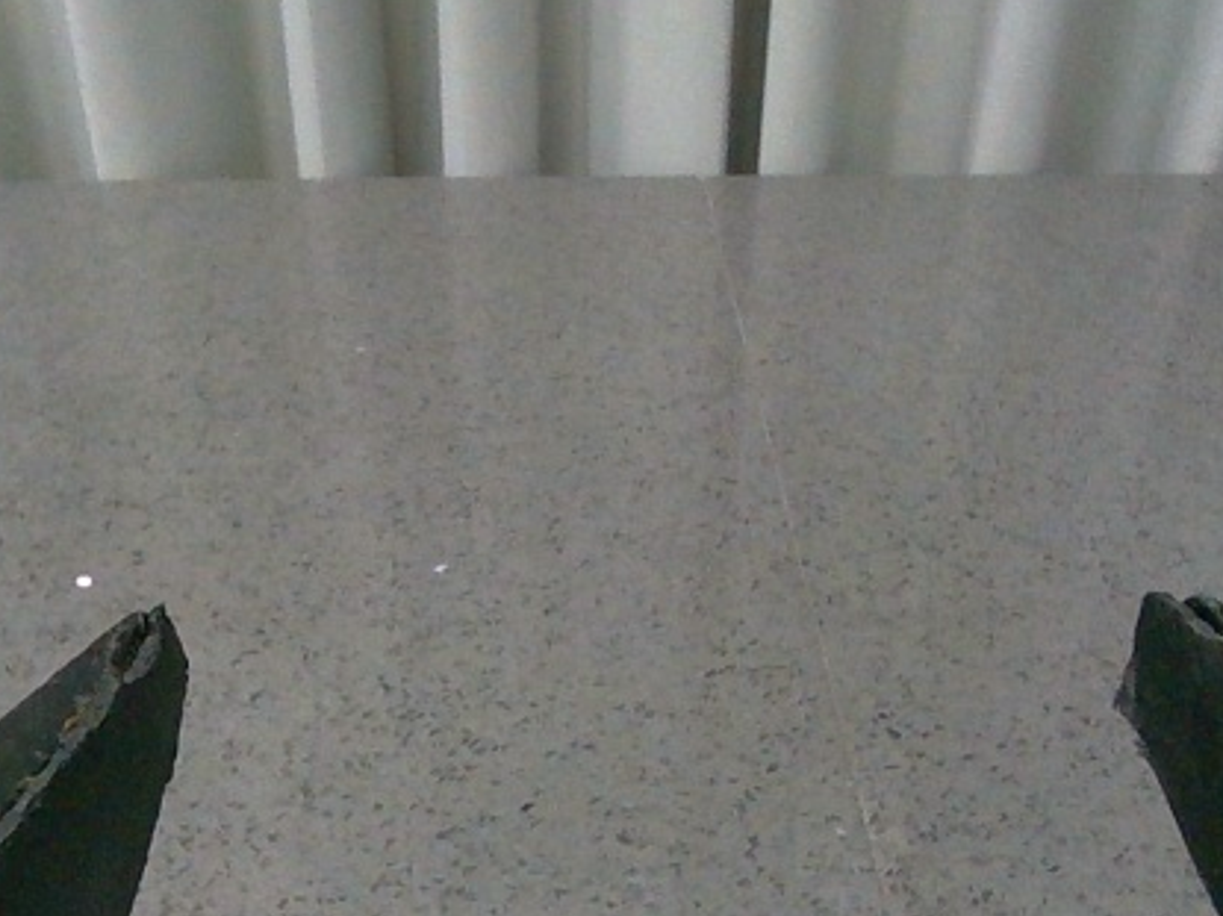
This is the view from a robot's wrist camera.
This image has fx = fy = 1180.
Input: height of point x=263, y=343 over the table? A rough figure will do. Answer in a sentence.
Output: Measured up from the table, point x=263, y=343 is at 0 centimeters.
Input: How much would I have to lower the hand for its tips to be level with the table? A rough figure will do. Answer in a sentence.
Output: To bring its tips level with the table, the hand must descend 16 centimeters.
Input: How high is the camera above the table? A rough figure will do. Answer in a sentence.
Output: The lens's height over the table is 23 centimeters.
